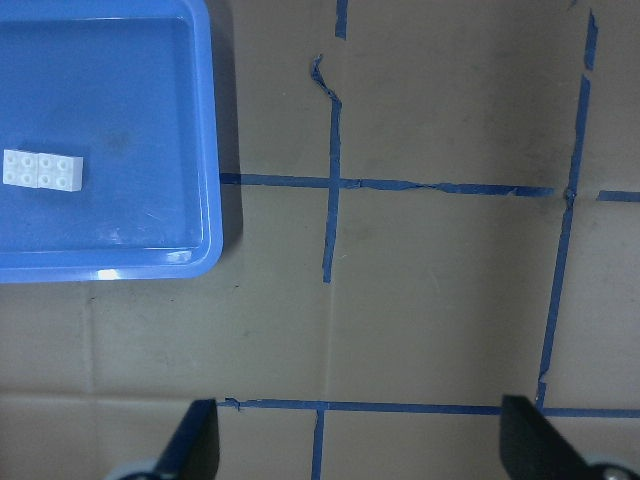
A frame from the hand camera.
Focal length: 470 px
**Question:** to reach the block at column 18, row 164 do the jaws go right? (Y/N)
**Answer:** N.

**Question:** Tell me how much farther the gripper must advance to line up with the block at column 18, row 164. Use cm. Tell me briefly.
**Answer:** Roughly 27.7 centimeters.

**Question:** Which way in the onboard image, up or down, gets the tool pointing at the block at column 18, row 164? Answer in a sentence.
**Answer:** Camera frame says up.

